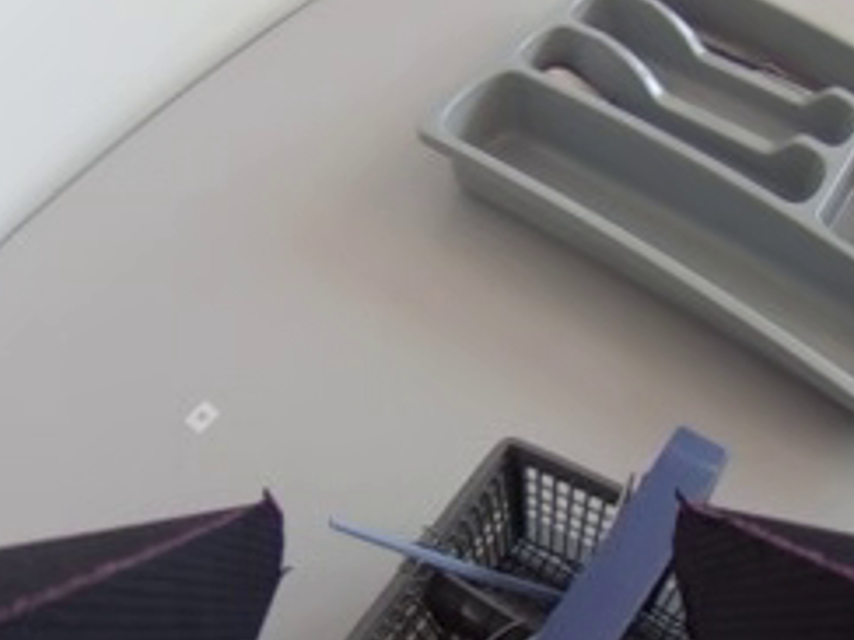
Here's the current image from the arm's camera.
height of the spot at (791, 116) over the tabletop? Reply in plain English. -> The spot at (791, 116) is 1.6 centimetres above the tabletop.
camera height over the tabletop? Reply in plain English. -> The camera is 40.3 centimetres above the tabletop.
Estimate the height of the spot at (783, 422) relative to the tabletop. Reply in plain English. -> The spot at (783, 422) is 0.0 centimetres above the tabletop.
